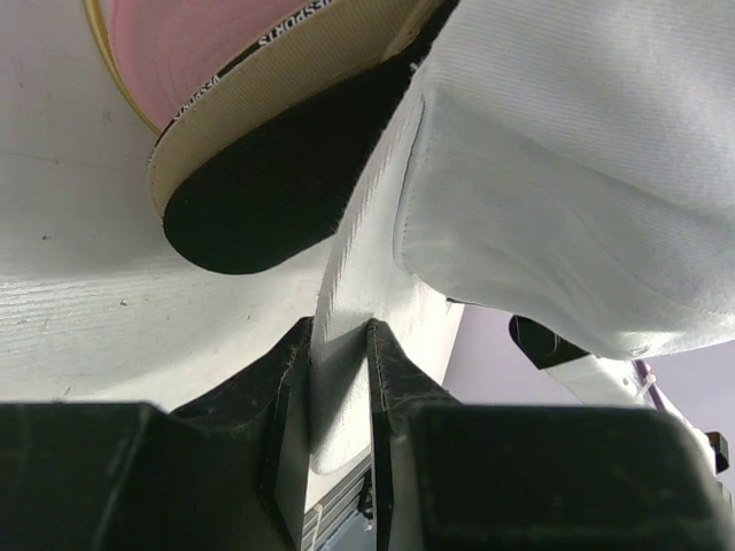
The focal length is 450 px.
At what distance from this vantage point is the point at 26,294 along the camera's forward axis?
6.61 inches

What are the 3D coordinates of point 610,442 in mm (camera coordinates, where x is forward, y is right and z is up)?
(33, 19, -12)

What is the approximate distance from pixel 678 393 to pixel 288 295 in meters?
0.790

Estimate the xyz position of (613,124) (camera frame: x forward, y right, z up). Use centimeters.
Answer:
(11.4, 6.5, 4.0)

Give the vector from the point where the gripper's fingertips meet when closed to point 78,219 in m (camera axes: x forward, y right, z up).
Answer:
(0.027, -0.105, 0.040)

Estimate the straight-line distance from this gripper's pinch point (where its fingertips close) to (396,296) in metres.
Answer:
0.032

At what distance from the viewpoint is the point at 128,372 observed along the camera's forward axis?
0.219 meters

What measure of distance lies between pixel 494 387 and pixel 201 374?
0.793m

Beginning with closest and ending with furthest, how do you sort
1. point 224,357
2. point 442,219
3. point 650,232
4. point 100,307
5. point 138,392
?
point 650,232 < point 442,219 < point 100,307 < point 138,392 < point 224,357

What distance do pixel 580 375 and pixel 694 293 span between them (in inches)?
12.30

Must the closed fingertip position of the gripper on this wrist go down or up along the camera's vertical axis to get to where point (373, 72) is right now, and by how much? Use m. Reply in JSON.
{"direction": "up", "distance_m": 0.070}

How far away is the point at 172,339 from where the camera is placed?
239 millimetres

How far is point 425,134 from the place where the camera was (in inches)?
4.95

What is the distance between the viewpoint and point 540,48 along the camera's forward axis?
11.0 centimetres

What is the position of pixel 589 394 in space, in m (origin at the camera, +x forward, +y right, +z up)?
(0.421, 0.217, -0.108)

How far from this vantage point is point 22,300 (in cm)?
16.7

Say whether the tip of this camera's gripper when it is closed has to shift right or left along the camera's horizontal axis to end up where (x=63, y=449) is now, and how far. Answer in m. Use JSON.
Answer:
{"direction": "left", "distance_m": 0.016}

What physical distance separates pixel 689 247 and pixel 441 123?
0.077 metres

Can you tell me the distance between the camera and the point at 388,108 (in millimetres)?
123

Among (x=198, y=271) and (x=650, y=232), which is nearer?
(x=650, y=232)

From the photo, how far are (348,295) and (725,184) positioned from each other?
0.099 metres

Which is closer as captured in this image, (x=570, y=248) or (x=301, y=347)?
(x=301, y=347)

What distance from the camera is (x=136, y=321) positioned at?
8.48 inches

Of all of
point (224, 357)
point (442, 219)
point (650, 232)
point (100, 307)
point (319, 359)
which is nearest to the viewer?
point (319, 359)

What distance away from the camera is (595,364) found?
15.70 inches

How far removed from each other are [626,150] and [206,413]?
11.7 cm
